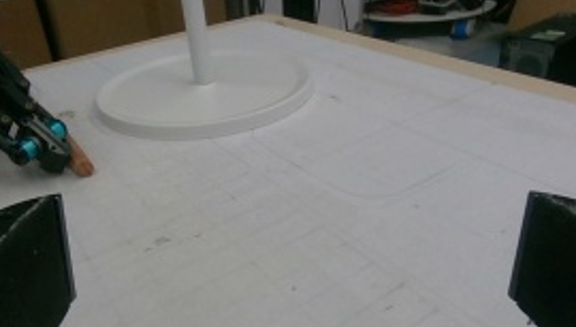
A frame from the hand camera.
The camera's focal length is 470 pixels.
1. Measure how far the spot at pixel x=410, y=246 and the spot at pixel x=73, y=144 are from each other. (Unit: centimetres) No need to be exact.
25 cm.
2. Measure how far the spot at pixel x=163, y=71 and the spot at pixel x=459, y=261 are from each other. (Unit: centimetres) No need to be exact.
37 cm.
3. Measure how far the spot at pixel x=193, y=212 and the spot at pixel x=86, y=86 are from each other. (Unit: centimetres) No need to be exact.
29 cm.
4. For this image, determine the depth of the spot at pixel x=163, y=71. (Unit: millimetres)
489 mm.
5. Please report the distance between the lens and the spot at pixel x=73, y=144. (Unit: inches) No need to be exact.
13 in.
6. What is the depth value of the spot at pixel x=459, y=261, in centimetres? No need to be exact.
23 cm.
